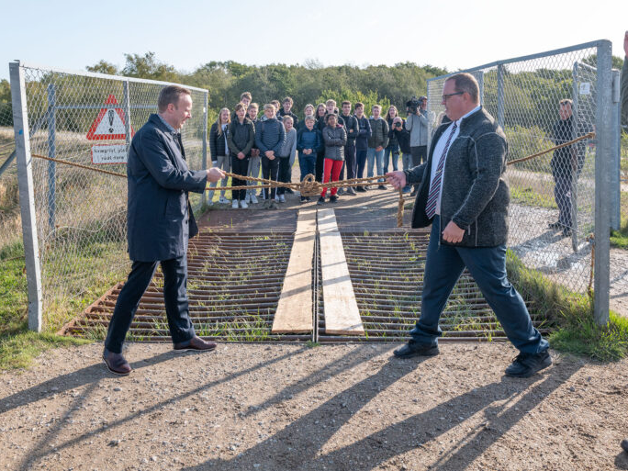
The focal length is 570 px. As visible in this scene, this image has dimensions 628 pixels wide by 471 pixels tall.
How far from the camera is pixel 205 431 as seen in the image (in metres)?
3.37

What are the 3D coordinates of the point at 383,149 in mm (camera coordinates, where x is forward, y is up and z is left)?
(12745, 1938, -1556)

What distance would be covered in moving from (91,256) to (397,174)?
13.5ft

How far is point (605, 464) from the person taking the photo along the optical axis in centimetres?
301

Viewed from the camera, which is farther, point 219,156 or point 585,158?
point 219,156

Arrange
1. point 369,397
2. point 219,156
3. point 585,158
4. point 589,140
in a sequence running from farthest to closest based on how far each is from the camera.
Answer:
point 219,156
point 585,158
point 589,140
point 369,397

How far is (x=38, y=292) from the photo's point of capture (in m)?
4.79

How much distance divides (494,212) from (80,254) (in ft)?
15.6

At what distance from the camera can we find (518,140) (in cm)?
664

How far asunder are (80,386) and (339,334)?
206 cm

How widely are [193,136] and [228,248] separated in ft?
11.0

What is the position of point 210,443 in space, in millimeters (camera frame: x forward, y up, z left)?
(3224, -1184, 587)

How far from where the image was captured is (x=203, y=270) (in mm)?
6744

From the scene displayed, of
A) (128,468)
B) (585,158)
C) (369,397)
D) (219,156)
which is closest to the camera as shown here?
(128,468)

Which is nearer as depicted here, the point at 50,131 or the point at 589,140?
the point at 589,140

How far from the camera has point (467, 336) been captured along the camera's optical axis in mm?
4893

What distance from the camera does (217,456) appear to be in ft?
10.2

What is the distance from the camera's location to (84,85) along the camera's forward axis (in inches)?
237

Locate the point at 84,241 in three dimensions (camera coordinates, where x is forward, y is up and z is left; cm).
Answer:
(771, -7, 313)

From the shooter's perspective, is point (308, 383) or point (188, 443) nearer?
point (188, 443)

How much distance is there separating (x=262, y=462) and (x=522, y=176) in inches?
185

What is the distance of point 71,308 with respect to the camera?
541 centimetres

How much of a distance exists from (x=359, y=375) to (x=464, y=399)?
751 millimetres
